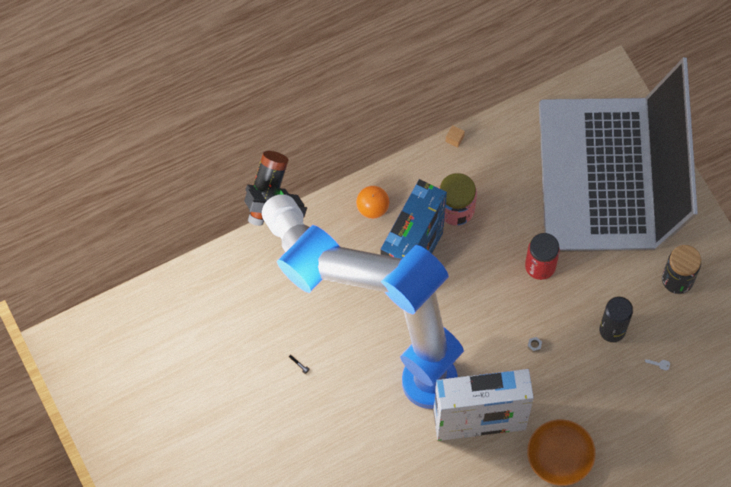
camera-to-pixel <651, 236> distance - 14.8 ft.
Euclidean distance the jar seen at <681, 269> to the bowl seen at <561, 452> - 1.4 ft.
camera-to-cube seen at <454, 136> distance - 15.0 ft.
the jar seen at <681, 269> camera depth - 14.4 ft.
less depth (pixel <428, 125> vs the bowl seen at <561, 452>) - The bowl seen at <561, 452>.
camera depth of pixel <20, 108> - 17.5 ft.
pixel <533, 224> z distance from camera - 14.9 ft.
greater camera distance (pixel <572, 32>, pixel <301, 260>) - Pixel <572, 32>.
